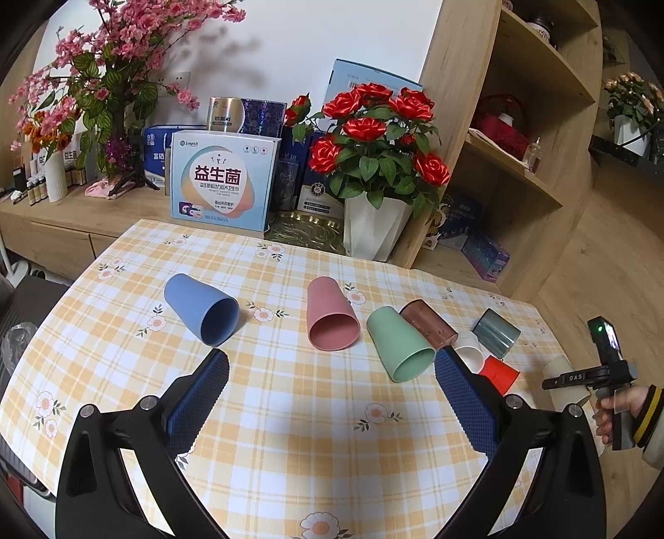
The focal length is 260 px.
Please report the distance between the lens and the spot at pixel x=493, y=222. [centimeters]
80.6 centimeters
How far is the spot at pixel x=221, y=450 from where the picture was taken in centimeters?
20.4 centimeters
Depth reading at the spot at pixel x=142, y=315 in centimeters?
30.4 centimeters
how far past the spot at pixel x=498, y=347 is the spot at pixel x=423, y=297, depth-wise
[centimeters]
12.1 centimeters
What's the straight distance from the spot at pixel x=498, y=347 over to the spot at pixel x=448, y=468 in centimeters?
27.5 centimeters
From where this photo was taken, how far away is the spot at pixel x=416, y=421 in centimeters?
28.8 centimeters
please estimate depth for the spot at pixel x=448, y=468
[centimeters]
23.1 centimeters
